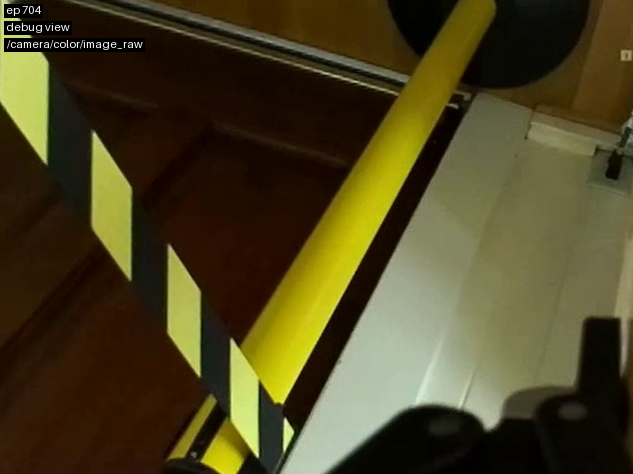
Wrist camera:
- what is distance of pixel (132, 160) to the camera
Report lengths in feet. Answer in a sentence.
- Pixel (132, 160) sits 4.8 feet from the camera.
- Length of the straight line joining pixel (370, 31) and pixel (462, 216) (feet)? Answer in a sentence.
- The distance separating pixel (370, 31) and pixel (462, 216) is roughly 1.4 feet.
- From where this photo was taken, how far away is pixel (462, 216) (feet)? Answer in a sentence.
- Pixel (462, 216) is at a depth of 4.4 feet.
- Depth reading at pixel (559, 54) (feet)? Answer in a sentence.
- The photo places pixel (559, 54) at a depth of 4.7 feet.
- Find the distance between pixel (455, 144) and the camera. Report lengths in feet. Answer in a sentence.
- The camera is separated from pixel (455, 144) by 4.9 feet.
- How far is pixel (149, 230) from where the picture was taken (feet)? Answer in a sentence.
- The camera depth at pixel (149, 230) is 2.2 feet.
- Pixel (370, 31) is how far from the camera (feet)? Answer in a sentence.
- The z-distance from the camera to pixel (370, 31) is 5.2 feet.
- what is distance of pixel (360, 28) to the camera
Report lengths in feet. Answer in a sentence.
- The photo places pixel (360, 28) at a depth of 5.2 feet.
